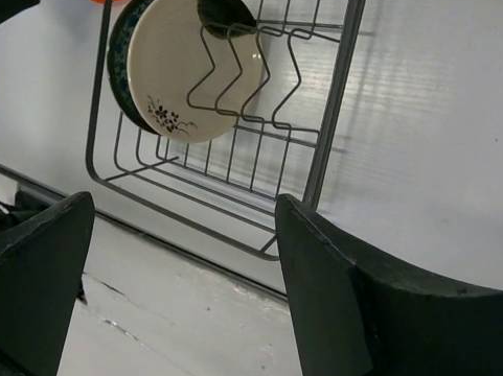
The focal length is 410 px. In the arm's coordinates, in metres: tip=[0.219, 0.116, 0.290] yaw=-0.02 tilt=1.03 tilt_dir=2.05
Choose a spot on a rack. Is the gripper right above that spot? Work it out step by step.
Rack: pixel (276, 150)
Spot straight below the gripper: (385, 165)
Offset right in the picture ≈ -0.106 m
Offset up in the picture ≈ 0.011 m
Picture right, in the arm's axes = (cos(yaw), sin(yaw)) = (cos(-0.02), sin(-0.02)) = (1.000, -0.020)
Picture up, in the arm's axes = (-sin(yaw), cos(yaw)) = (0.020, 1.000)
Move = offset right · picture right + offset up · picture up = -0.106 · (1.000, -0.020) + 0.011 · (0.020, 1.000) = (-0.106, 0.013) m
New position = tip + move = (0.219, 0.116) + (-0.106, 0.013) = (0.113, 0.129) m
Distance to move = √((-0.106)² + 0.013²) = 0.107 m
Lined up (within 0.02 m)? 0.107 ≥ 0.02, so no
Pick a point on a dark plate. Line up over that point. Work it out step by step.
Dark plate: pixel (124, 25)
Spot straight below the gripper: (385, 165)
Offset right in the picture ≈ -0.180 m
Offset up in the picture ≈ 0.122 m
Picture right, in the arm's axes = (cos(yaw), sin(yaw)) = (cos(-0.02), sin(-0.02)) = (1.000, -0.020)
Picture up, in the arm's axes = (-sin(yaw), cos(yaw)) = (0.020, 1.000)
Move = offset right · picture right + offset up · picture up = -0.180 · (1.000, -0.020) + 0.122 · (0.020, 1.000) = (-0.178, 0.126) m
New position = tip + move = (0.219, 0.116) + (-0.178, 0.126) = (0.041, 0.242) m
Distance to move = √((-0.178)² + 0.126²) = 0.218 m
Lined up before the move (within 0.02 m)? 0.218 ≥ 0.02, so no
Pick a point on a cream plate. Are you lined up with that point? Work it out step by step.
Cream plate: pixel (169, 57)
Spot straight below the gripper: (385, 165)
Offset right in the picture ≈ -0.155 m
Offset up in the picture ≈ 0.096 m
Picture right, in the arm's axes = (cos(yaw), sin(yaw)) = (cos(-0.02), sin(-0.02)) = (1.000, -0.020)
Picture up, in the arm's axes = (-sin(yaw), cos(yaw)) = (0.020, 1.000)
Move = offset right · picture right + offset up · picture up = -0.155 · (1.000, -0.020) + 0.096 · (0.020, 1.000) = (-0.153, 0.099) m
New position = tip + move = (0.219, 0.116) + (-0.153, 0.099) = (0.066, 0.215) m
Distance to move = √((-0.153)² + 0.099²) = 0.182 m
Lined up (within 0.02 m)? 0.182 ≥ 0.02, so no
